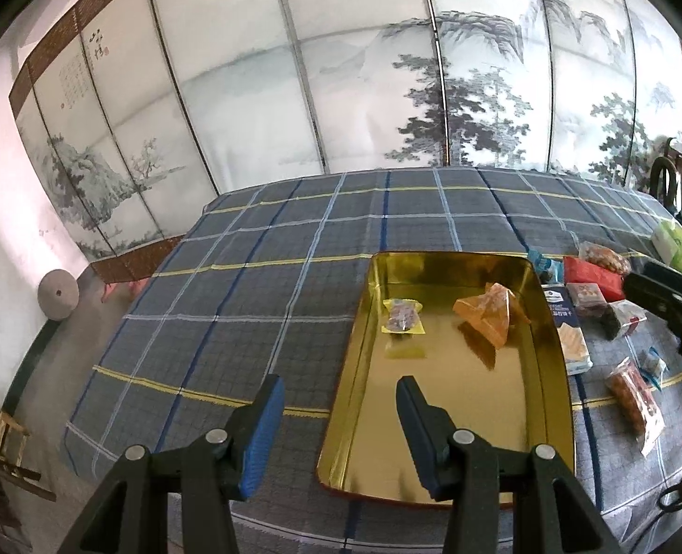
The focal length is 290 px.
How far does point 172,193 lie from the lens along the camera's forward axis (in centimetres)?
119.1

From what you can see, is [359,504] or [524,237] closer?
[359,504]

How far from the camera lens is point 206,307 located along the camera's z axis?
14.45 inches

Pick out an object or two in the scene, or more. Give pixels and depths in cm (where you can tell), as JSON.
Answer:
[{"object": "round stone", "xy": [58, 293]}, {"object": "small yellow packet", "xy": [403, 316], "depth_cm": 26.5}, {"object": "orange packet", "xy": [489, 316], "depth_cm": 23.5}, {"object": "gold tin tray", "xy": [383, 449], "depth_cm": 19.3}, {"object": "wooden stool", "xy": [6, 438]}, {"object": "painted folding screen", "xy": [345, 85], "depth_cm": 87.3}]

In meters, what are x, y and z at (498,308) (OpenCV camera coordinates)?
(0.143, 0.026, 0.231)

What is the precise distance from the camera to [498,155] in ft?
3.096

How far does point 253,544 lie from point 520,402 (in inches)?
9.90

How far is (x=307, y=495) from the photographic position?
0.172 meters

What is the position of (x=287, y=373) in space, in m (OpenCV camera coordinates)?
(-0.052, 0.094, 0.267)

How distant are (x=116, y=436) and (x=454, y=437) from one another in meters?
0.367

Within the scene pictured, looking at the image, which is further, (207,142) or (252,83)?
(207,142)

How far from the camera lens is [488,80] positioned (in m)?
0.751

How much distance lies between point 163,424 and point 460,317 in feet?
1.116

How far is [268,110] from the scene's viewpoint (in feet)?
3.129

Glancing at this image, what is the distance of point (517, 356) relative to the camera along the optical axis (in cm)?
22.8

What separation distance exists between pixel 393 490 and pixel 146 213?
1.642 metres

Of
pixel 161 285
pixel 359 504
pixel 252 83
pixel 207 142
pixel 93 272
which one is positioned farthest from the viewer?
pixel 93 272

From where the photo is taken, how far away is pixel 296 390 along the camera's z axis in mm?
249
